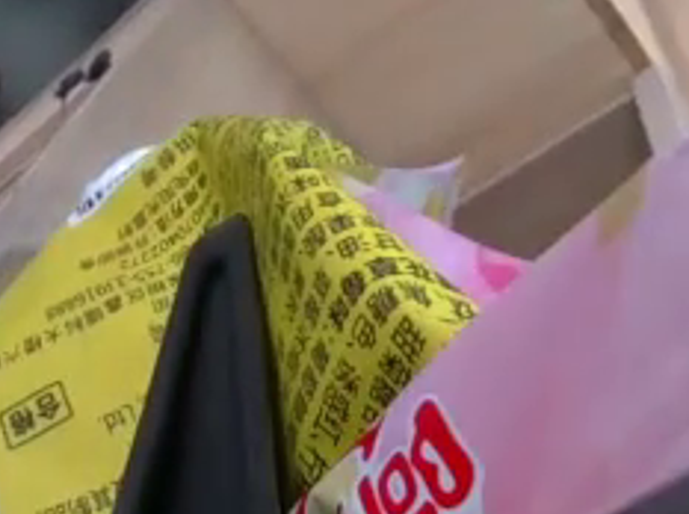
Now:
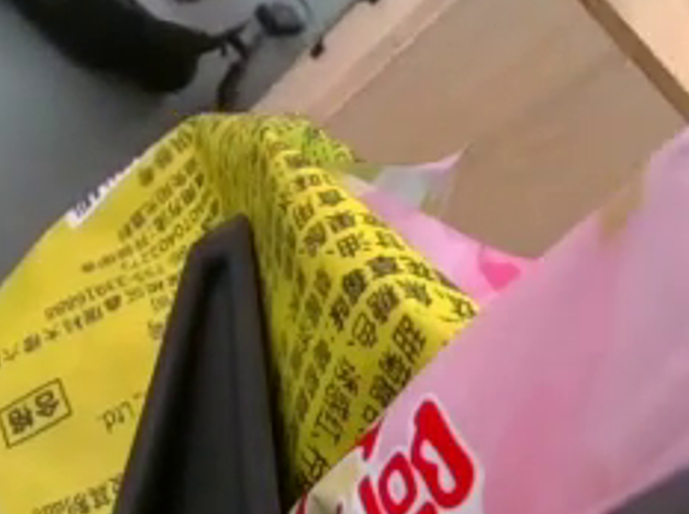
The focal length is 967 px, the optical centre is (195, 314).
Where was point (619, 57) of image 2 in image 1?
out of view
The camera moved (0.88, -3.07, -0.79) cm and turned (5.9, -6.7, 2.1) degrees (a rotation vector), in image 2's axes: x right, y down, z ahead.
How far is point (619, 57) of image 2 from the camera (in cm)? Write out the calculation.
Match in image 1: out of view, so can't triangulate
Depth ≈ 79.2 cm
